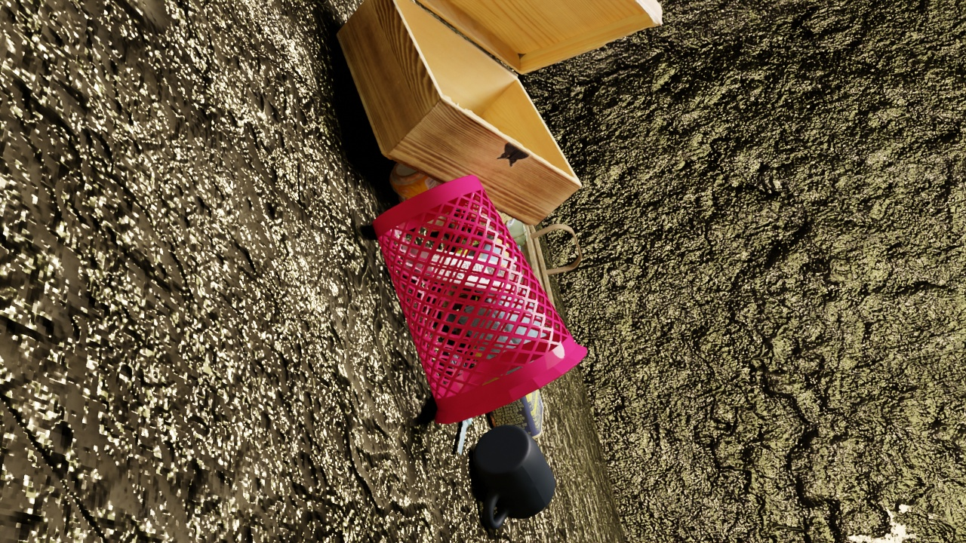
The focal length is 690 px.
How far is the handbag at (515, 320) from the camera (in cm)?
95.8
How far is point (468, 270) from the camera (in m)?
0.858
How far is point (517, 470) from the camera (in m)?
0.822
